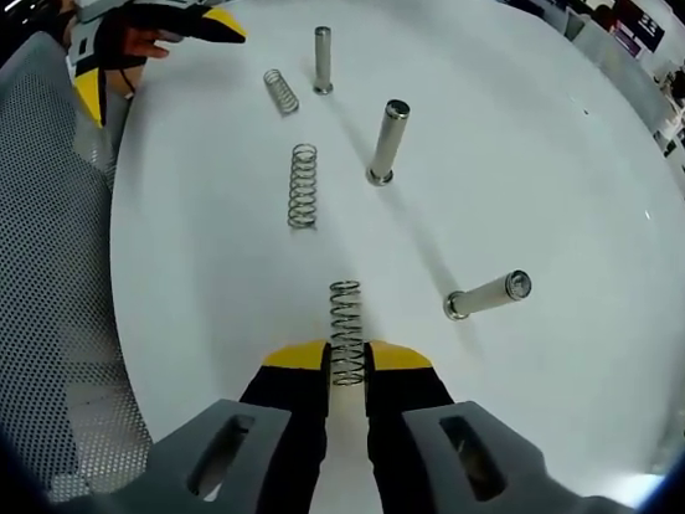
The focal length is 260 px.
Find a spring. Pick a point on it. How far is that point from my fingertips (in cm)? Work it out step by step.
Where the fingertips would meet: at (345, 349), depth ≈ 12.5 cm
Spring: at (345, 292), depth ≈ 13.5 cm
Forward = object depth - fingertip depth = 13.5 - 12.5 = 1.0 cm
Right of the fingertips ≈ 0.0 cm
Down from the fingertips ≈ -2.9 cm
Distance = √(forward² + right² + down²) = √(1.0² + 0.0² + (-2.9)²) = 3.1 cm
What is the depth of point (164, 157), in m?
0.17
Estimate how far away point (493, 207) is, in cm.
15.9
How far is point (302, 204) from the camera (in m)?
0.15
